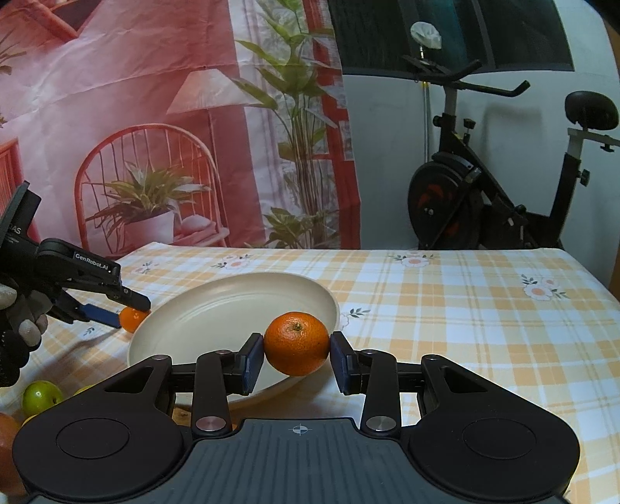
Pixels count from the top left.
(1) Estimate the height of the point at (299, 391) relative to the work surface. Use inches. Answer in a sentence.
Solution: It's 0.0 in up.
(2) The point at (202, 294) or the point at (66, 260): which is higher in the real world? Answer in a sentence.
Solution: It's the point at (66, 260).
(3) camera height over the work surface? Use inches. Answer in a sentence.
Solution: The camera is at 6.2 in.
